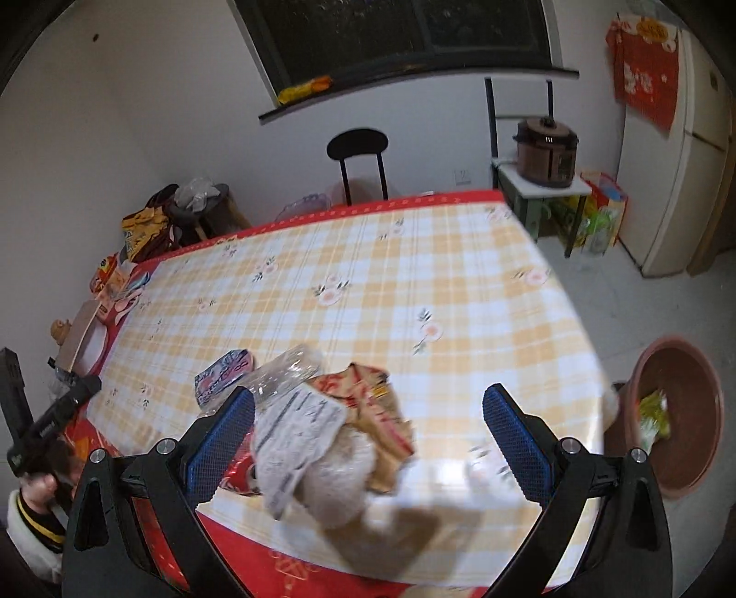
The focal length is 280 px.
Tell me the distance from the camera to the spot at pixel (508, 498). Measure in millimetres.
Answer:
~207 millimetres.
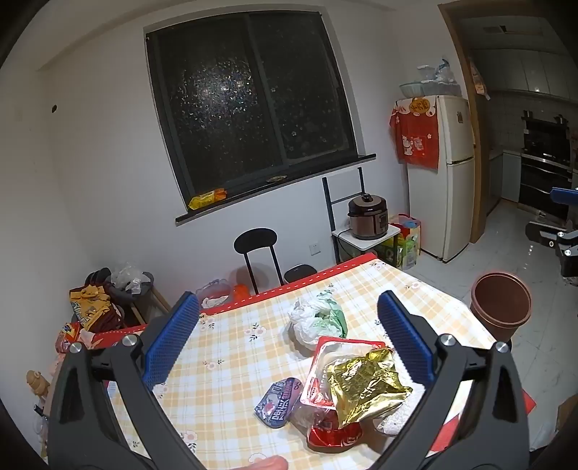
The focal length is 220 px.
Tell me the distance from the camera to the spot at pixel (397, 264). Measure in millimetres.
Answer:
~1716 millimetres.
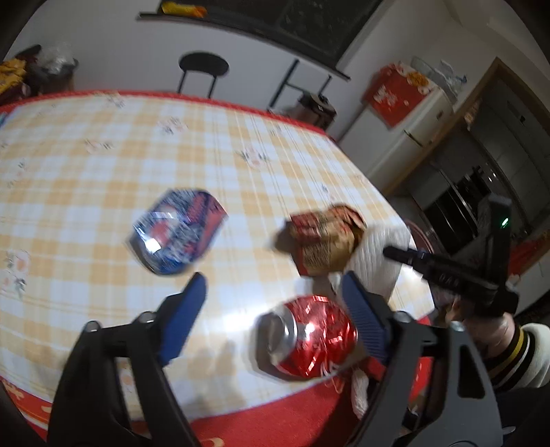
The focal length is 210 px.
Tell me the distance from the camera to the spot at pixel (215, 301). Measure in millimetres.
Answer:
~217 millimetres.
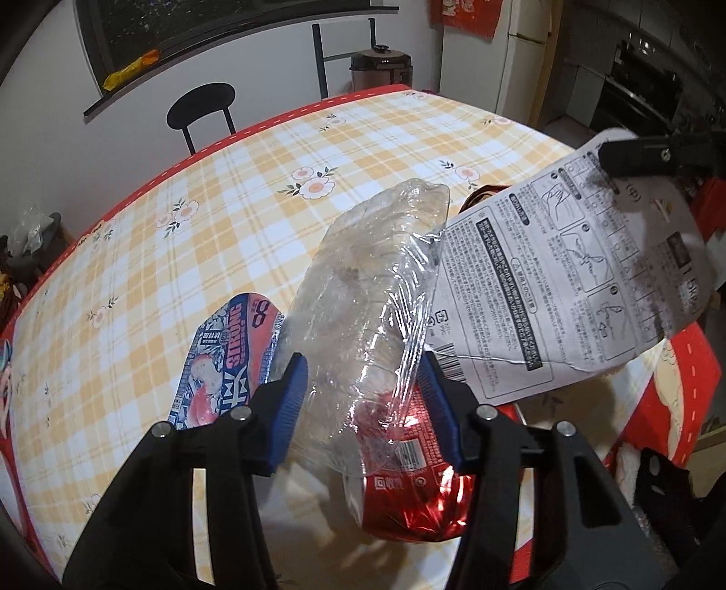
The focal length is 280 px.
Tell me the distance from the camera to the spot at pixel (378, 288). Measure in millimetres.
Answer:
~122 millimetres.
